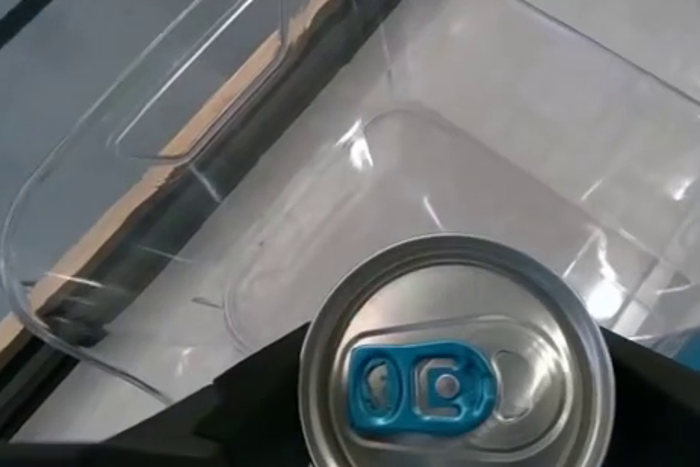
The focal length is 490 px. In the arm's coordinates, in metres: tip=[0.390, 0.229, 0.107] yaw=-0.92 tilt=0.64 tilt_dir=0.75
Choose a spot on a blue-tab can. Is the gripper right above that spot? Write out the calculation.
Blue-tab can: at (451, 386)
Going straight down, the gripper lands at: (455, 346)
Gap right in the image ≈ -0.001 m
Gap up in the image ≈ -0.010 m
Image right, in the arm's axes = (cos(yaw), sin(yaw)) = (cos(-0.92), sin(-0.92)) = (0.606, -0.796)
Image up, in the arm's axes = (-sin(yaw), cos(yaw)) = (0.796, 0.606)
Move = gap right × image right + gap up × image up = -0.001 × (0.606, -0.796) + (-0.010) × (0.796, 0.606) = (-0.009, -0.005) m
Target = tip + move = (0.390, 0.229) + (-0.009, -0.005) = (0.381, 0.224) m
Distance to move = √((-0.009)² + (-0.005)²) = 0.010 m
Lined up (within 0.02 m)? 0.010 < 0.02, so yes
